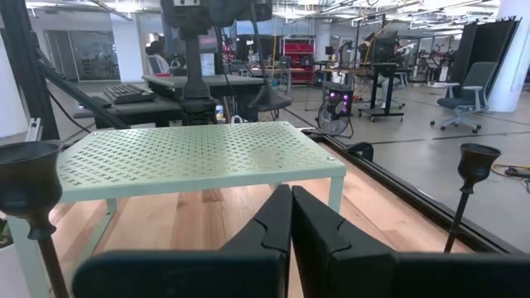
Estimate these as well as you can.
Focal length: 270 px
Of the white plant pot near (13, 278) and the black holder near (30, 189), the object with the smaller distance to the gripper's fingertips is the black holder.
Out of the pale green perforated metal board near (127, 162) and the small green plant near (4, 239), the one positioned farther from the gripper's fingertips is the small green plant.
